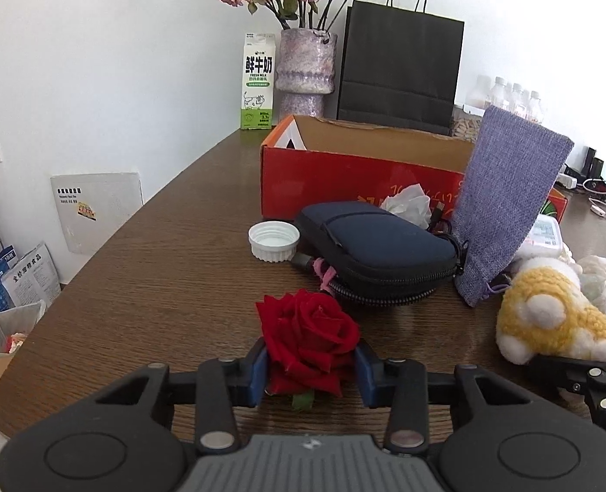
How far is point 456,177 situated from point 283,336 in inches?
8.74

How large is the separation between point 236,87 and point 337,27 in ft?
0.964

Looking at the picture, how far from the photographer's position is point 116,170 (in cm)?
88.9

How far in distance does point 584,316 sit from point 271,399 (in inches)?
7.22

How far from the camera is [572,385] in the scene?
116mm

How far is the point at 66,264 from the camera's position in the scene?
43.56 inches

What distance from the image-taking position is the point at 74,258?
1.083m

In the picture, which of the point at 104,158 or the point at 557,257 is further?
the point at 104,158

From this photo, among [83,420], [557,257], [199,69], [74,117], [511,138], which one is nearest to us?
[83,420]

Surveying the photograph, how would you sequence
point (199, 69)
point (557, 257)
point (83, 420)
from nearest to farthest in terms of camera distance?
point (83, 420)
point (557, 257)
point (199, 69)

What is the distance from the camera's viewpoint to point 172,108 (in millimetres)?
788

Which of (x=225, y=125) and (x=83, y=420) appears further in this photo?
(x=225, y=125)

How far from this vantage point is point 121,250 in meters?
0.256

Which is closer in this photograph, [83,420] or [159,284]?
[83,420]

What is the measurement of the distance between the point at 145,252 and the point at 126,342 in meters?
0.102

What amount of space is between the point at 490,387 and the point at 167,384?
9.8 centimetres

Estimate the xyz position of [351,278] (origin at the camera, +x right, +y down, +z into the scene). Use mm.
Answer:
(25, 17, 165)

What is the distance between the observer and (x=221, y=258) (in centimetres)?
25.4

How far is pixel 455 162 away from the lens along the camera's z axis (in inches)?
18.75

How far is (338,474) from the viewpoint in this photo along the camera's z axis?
0.046 meters

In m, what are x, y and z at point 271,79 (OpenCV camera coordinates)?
(-0.073, -0.377, 0.660)

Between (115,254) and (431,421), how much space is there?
26.9 cm

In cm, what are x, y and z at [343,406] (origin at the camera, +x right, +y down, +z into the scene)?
(2.0, 8.1, 14.9)
